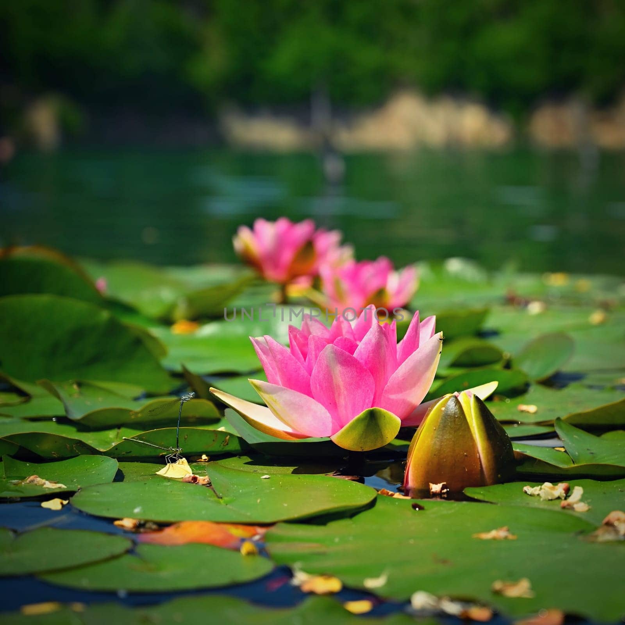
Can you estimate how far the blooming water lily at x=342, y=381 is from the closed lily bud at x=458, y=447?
59 mm
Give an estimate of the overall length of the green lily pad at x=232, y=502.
130 mm
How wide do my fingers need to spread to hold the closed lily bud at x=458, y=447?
48 mm
